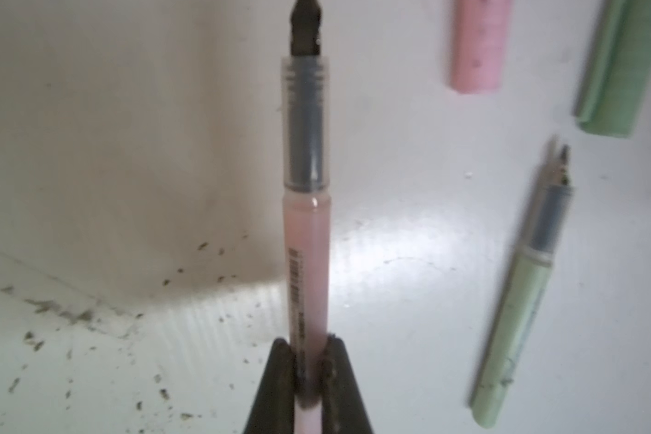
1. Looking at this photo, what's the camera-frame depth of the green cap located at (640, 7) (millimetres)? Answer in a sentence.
The green cap located at (640, 7) has a depth from the camera of 107 mm.
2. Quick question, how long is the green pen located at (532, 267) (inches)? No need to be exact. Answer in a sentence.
Lengthwise, the green pen located at (532, 267) comes in at around 5 in.
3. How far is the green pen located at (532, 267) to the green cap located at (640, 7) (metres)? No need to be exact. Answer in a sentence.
The direct distance between the green pen located at (532, 267) and the green cap located at (640, 7) works out to 0.09 m.
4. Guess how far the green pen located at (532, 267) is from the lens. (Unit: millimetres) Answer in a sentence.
The z-distance from the camera to the green pen located at (532, 267) is 124 mm.
